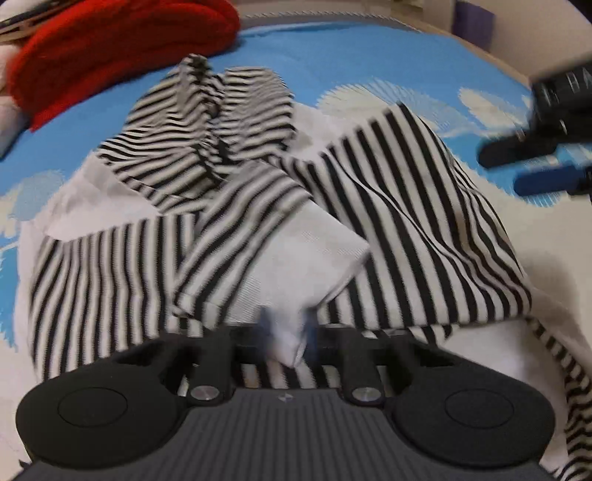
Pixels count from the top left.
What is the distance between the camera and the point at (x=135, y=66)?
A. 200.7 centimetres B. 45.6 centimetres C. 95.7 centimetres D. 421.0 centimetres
B. 45.6 centimetres

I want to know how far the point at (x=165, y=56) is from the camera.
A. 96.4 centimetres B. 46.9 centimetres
B. 46.9 centimetres

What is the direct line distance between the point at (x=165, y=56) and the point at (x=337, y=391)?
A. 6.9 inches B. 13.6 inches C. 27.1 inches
C. 27.1 inches

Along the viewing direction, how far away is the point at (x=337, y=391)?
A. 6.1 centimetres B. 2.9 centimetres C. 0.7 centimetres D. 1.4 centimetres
A. 6.1 centimetres

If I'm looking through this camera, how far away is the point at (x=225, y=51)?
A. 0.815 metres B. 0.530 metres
B. 0.530 metres

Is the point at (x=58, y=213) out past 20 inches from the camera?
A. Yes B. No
B. No

